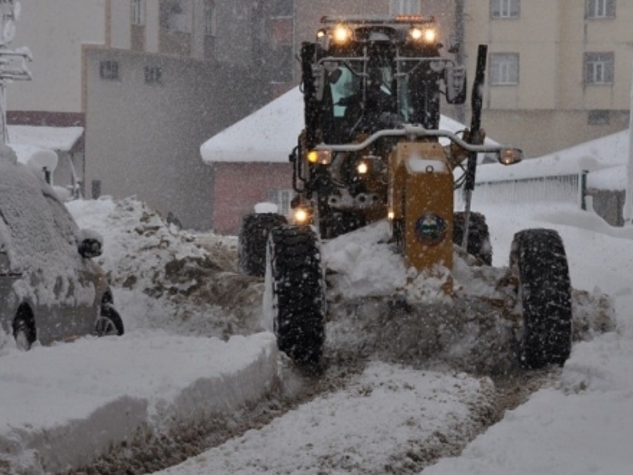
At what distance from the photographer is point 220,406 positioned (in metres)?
8.18

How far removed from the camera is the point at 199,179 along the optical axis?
57054mm

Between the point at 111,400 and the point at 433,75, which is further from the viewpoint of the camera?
the point at 433,75

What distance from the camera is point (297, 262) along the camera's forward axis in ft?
32.3

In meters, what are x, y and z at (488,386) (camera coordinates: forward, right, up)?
(9.19, 1.24, -1.07)

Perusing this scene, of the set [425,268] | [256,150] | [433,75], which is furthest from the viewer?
[256,150]

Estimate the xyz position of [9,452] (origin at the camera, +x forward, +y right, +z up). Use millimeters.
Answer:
(6155, -1461, -1023)

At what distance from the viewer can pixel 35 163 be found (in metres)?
22.5

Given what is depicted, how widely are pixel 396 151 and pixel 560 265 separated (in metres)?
1.68

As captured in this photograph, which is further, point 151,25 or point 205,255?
point 151,25

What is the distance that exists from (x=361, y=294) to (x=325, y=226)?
7.01ft

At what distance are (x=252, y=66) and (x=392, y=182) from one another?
49.5 metres

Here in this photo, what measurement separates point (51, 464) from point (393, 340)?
13.9ft

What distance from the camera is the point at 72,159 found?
50.8 m

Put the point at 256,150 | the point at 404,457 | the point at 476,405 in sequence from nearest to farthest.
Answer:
the point at 404,457 → the point at 476,405 → the point at 256,150

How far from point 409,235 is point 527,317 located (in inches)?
44.1

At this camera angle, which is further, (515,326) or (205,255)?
(205,255)

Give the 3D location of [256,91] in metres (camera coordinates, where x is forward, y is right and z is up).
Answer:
(59.61, -2.78, 6.80)

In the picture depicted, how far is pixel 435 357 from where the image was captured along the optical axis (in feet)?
33.1

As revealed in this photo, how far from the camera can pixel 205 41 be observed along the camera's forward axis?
56422mm

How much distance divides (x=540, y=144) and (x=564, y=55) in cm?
377

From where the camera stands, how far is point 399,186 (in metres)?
10.3

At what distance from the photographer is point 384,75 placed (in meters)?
12.2
